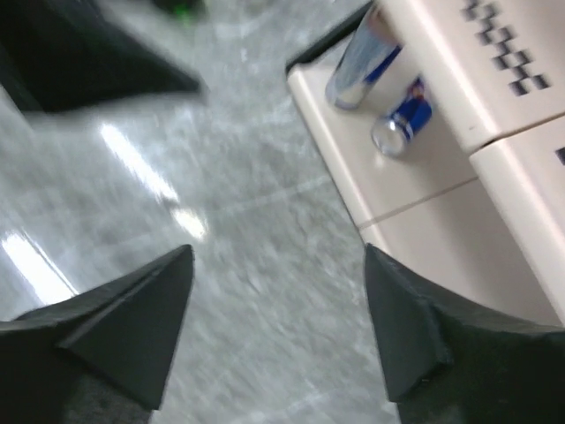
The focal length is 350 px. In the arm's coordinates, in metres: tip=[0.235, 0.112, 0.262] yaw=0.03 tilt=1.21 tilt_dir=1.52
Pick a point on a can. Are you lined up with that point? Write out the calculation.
Can: pixel (395, 130)
Spot straight below the gripper: (241, 298)
Error right in the picture ≈ 0.178 m
Error up in the picture ≈ 0.204 m
Picture right, in the arm's axes = (cos(yaw), sin(yaw)) = (cos(0.03), sin(0.03)) = (1.000, 0.030)
Picture up, in the arm's axes = (-sin(yaw), cos(yaw)) = (-0.030, 1.000)
Move = error right × picture right + error up × picture up = 0.178 × (1.000, 0.030) + 0.204 × (-0.030, 1.000) = (0.172, 0.209) m
New position = tip + move = (0.235, 0.112) + (0.172, 0.209) = (0.407, 0.321) m
Distance to move = √(0.172² + 0.209²) = 0.271 m
Lined up (within 0.02 m)? 0.271 ≥ 0.02, so no
